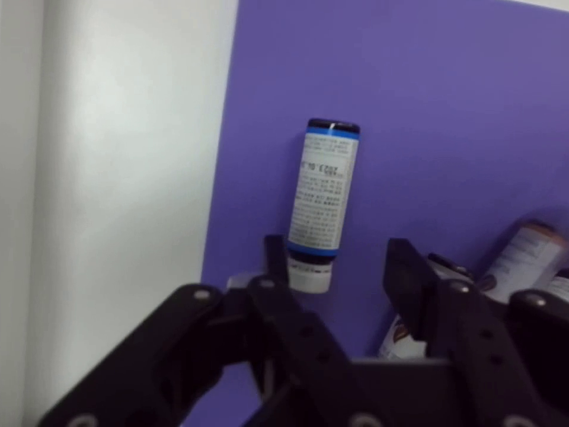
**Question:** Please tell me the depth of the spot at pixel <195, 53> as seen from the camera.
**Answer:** roughly 20.0 centimetres

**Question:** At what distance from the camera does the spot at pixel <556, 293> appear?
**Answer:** roughly 20.9 centimetres

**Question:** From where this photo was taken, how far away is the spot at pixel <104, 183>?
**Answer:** roughly 20.2 centimetres

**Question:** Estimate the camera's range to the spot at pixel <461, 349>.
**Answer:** roughly 9.5 centimetres

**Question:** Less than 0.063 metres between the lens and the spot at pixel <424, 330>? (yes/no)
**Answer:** no

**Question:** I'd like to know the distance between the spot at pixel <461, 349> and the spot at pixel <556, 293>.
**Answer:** roughly 14.4 centimetres

